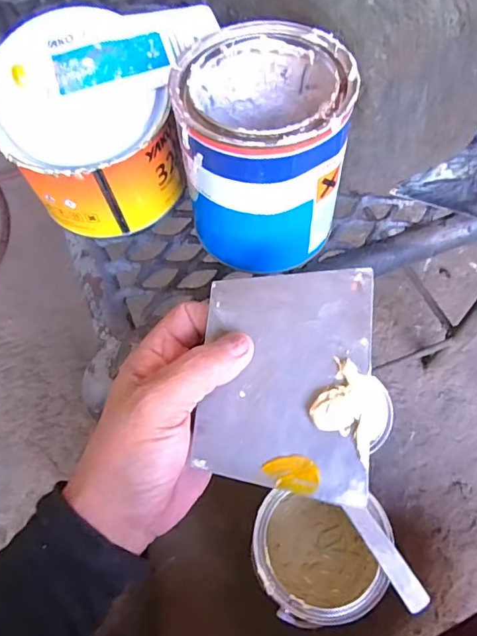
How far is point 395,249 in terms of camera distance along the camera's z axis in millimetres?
356

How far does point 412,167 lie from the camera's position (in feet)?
1.249

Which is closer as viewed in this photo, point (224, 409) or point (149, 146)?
point (224, 409)

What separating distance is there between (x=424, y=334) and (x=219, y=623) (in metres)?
0.561

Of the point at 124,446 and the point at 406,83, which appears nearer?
the point at 124,446

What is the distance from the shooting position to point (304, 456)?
9.55 inches

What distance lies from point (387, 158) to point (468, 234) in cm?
8.5

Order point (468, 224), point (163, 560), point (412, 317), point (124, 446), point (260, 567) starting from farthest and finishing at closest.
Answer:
point (412, 317), point (163, 560), point (260, 567), point (468, 224), point (124, 446)

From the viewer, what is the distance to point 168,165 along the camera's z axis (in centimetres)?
35.4

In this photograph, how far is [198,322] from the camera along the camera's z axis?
0.282 m

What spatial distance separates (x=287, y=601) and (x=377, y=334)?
45.6 cm

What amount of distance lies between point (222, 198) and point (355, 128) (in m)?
0.100

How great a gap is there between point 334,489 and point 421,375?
63.2 cm

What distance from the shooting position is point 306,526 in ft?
2.329

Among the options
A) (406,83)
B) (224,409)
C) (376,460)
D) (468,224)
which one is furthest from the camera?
(376,460)

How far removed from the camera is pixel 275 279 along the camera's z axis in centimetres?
27.1

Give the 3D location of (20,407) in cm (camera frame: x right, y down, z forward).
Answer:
(-36.7, 15.0, 82.1)

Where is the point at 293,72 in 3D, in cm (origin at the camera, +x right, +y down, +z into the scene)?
(3.7, -16.4, 32.5)

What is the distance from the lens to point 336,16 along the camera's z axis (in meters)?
0.284

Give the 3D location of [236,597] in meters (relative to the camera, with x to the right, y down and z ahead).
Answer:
(-0.003, 0.382, 0.663)

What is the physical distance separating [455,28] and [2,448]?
2.716 feet

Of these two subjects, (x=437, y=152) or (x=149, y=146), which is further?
(x=437, y=152)

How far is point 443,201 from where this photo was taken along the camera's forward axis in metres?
0.376
